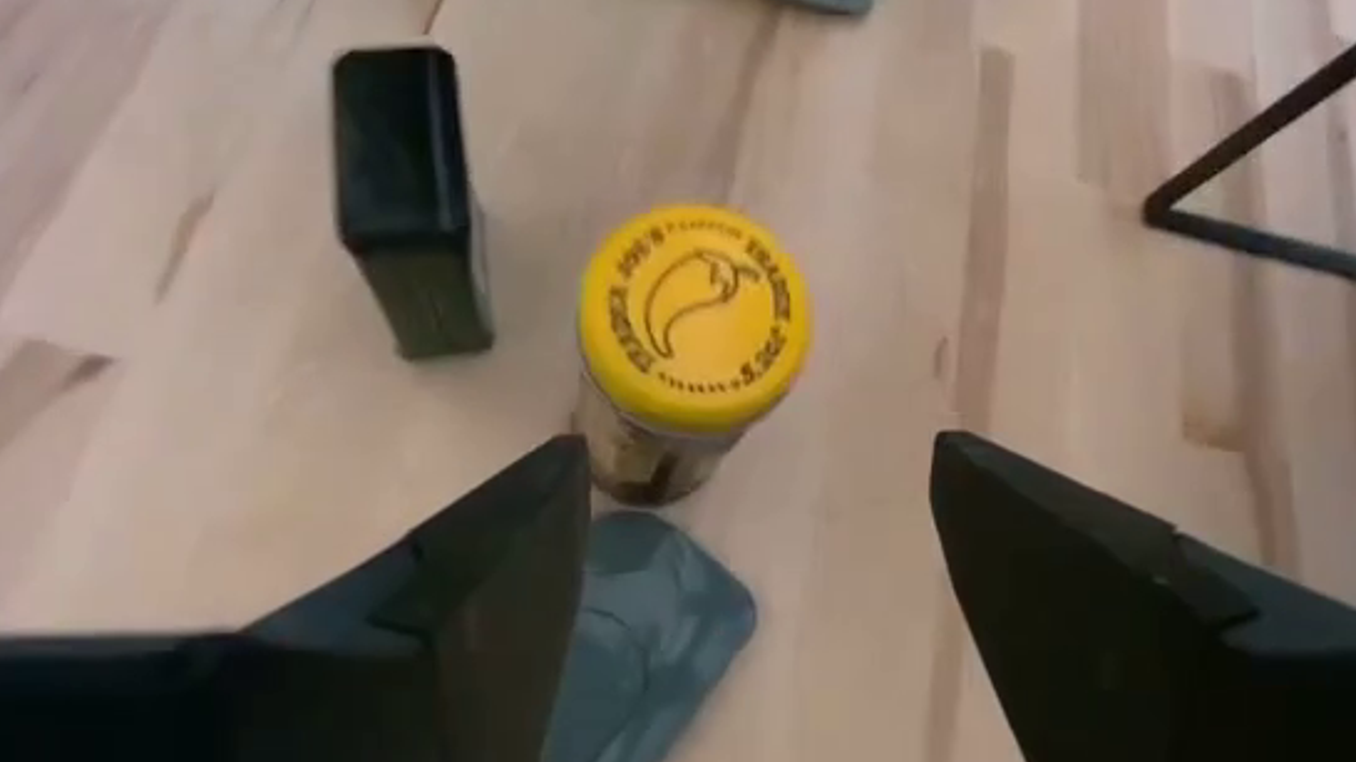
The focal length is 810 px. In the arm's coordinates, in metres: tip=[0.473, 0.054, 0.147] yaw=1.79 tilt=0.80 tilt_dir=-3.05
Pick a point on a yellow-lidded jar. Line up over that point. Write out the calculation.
Yellow-lidded jar: at (691, 343)
Spot straight below the gripper: (661, 605)
Offset right in the picture ≈ -0.006 m, ignoring height (the point only appears right of the landing spot because of the viewpoint)
Offset up in the picture ≈ 0.034 m
Picture right, in the arm's axes = (cos(yaw), sin(yaw)) = (cos(1.79), sin(1.79)) = (-0.217, 0.976)
Picture up, in the arm's axes = (-sin(yaw), cos(yaw)) = (-0.976, -0.217)
Move = offset right · picture right + offset up · picture up = -0.006 · (-0.217, 0.976) + 0.034 · (-0.976, -0.217) = (-0.032, -0.013) m
New position = tip + move = (0.473, 0.054) + (-0.032, -0.013) = (0.441, 0.041) m
Distance to move = √((-0.032)² + (-0.013)²) = 0.035 m
Lined up before the move (within 0.02 m)? 0.035 ≥ 0.02, so no
